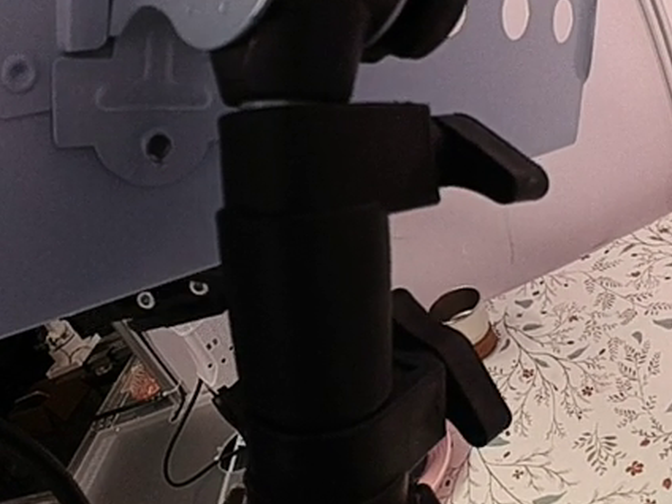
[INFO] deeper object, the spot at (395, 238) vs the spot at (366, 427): The spot at (395, 238)
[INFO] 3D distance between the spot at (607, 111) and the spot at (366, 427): 83.7cm
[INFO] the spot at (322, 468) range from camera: 6.9cm
